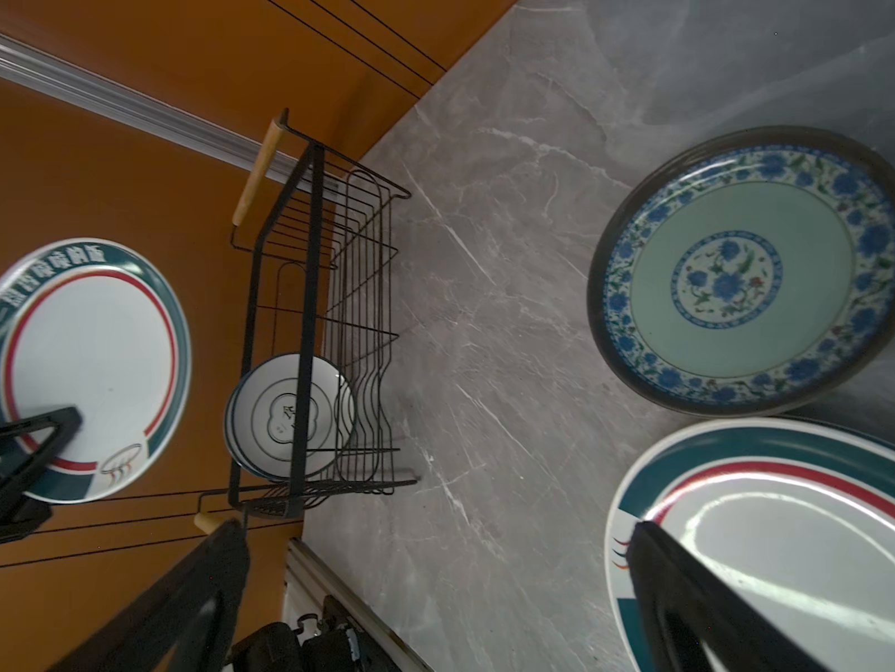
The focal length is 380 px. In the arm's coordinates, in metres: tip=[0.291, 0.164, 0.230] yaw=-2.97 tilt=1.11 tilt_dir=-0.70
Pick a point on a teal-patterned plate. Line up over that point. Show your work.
Teal-patterned plate: at (749, 273)
Spot straight below the gripper: (713, 484)
Gap right in the image ≈ 0.038 m
Gap up in the image ≈ 0.105 m
Image right, in the arm's axes = (cos(yaw), sin(yaw)) = (cos(-2.97), sin(-2.97)) = (-0.985, -0.171)
Image up, in the arm's axes = (-sin(yaw), cos(yaw)) = (0.171, -0.985)
Move = gap right · image right + gap up · image up = 0.038 · (-0.985, -0.171) + 0.105 · (0.171, -0.985) = (-0.019, -0.110) m
Target = tip + move = (0.291, 0.164) + (-0.019, -0.110) = (0.272, 0.054) m
Length of the move = √((-0.019)² + (-0.110)²) = 0.112 m
Lined up before moving (within 0.02 m)? 0.112 ≥ 0.02, so no
